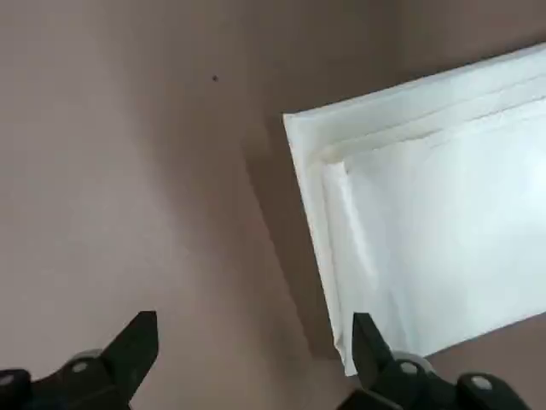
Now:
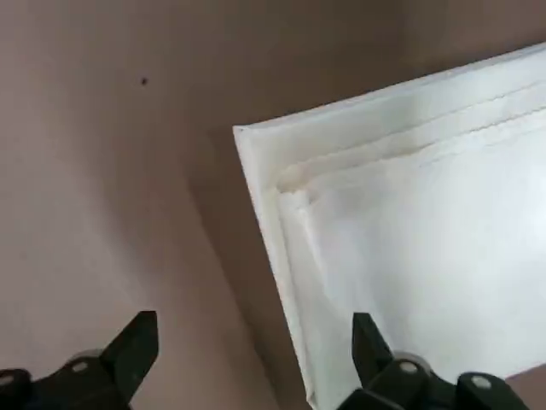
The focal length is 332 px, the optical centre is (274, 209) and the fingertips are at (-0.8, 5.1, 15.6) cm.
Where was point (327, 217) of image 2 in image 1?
[359, 186]
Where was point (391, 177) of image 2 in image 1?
[408, 155]
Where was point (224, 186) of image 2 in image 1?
[275, 163]
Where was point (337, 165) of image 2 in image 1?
[364, 146]
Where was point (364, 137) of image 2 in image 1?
[386, 123]
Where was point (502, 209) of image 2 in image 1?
[501, 184]
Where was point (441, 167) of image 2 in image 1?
[450, 148]
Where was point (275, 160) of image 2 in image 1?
[317, 141]
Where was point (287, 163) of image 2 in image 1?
[326, 144]
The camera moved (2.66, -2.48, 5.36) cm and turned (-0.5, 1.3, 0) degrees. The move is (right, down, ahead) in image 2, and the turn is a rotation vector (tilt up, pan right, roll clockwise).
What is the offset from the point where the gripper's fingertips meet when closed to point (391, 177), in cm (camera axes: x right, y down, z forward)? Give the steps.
Same point in image 1: (408, 155)
Lens distortion: small
Without the rotation = (408, 155) rotated by (0.5, -1.3, 0) degrees = (400, 153)
Disparity in y = 153 - 177 = -24 px
Pixels from centre = 153 - 209 = -56 px
Depth = (focal length * move down - pixels from centre * move ahead) / disparity = (332 * (-2.48) - (-56) * 5.36) / (-24) = (-823.36 - (-300.16)) / (-24) = -523.2 / (-24) = 21.8 cm
Right of the camera = (x - centre x) * depth / focal length = (391 - 274) * 21.8 / 332 = 7.7 cm
Down from the camera = (y - centre y) * depth / focal length = (177 - 209) * 21.8 / 332 = -2.1 cm
Offset = (right, down, depth) - fingertips = (7.7, -2.1, 21.8) - (-0.8, 5.1, 15.6) = (8.5, -7.2, 6.2) cm
Is that point where the fingertips would close? no
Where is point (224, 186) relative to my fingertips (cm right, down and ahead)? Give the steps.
Same point in image 1: (275, 163)
Lens distortion: small
Without the rotation = (275, 163) rotated by (0.5, -1.3, 0) degrees = (267, 160)
Disparity in x = 267 - 224 = 43 px
Pixels from centre = 267 - 274 = -7 px
Depth = (focal length * move right - pixels from centre * move ahead) / disparity = (332 * 2.66 - (-7) * 5.36) / 43 = (883.12 - (-37.52)) / 43 = 920.64 / 43 = 21.4 cm
Right of the camera = (x - centre x) * depth / focal length = (224 - 274) * 21.4 / 332 = -3.2 cm
Down from the camera = (y - centre y) * depth / focal length = (186 - 209) * 21.4 / 332 = -1.5 cm
Offset = (right, down, depth) - fingertips = (-3.2, -1.5, 21.4) - (-0.8, 5.1, 15.6) = (-2.4, -6.6, 5.8) cm
Is that point where the fingertips would close? no
